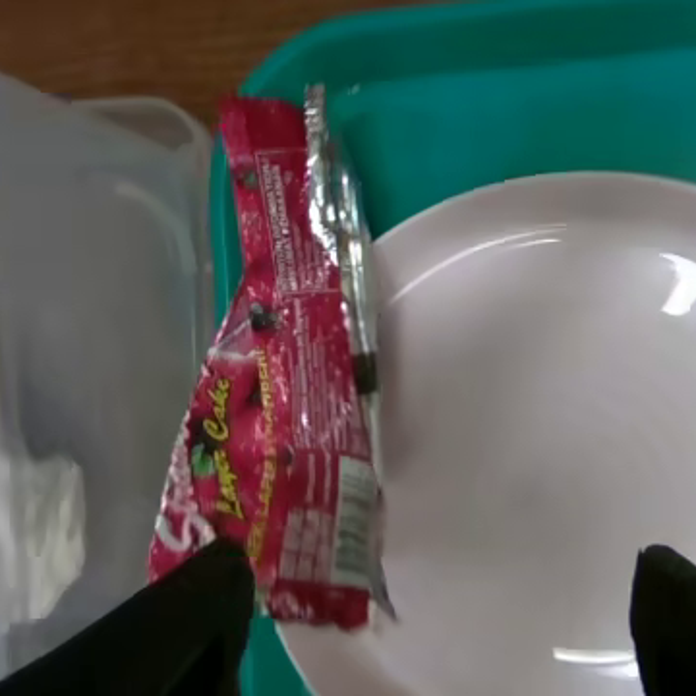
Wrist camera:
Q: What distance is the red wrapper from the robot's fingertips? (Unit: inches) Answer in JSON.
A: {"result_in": 3.4}
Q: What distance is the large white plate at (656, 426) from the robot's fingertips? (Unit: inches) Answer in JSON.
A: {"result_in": 4.1}
